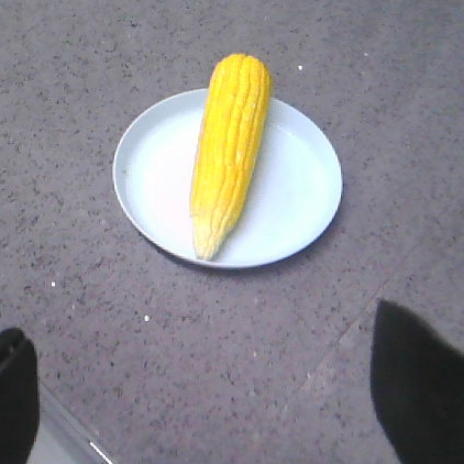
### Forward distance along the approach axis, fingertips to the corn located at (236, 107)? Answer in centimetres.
Roughly 32.9 centimeters

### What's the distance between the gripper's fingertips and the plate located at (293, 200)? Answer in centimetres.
Roughly 33.6 centimeters

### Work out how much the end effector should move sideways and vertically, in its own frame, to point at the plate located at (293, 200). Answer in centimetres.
Right 7.2 centimeters; down 7.3 centimeters

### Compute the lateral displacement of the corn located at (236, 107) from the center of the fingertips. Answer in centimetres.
Right 2.5 centimeters

